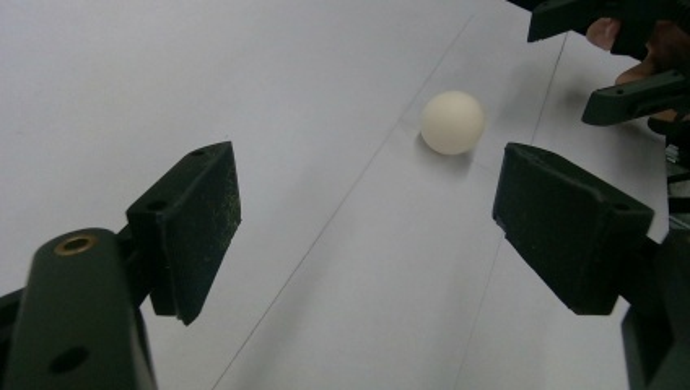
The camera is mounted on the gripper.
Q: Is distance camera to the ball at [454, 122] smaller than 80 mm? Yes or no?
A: no
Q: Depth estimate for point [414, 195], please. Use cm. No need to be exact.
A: 22 cm
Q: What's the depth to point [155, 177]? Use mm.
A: 187 mm
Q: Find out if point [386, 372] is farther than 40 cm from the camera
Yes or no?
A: no
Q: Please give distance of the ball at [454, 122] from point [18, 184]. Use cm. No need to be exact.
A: 23 cm
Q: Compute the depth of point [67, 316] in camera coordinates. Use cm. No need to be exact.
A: 5 cm
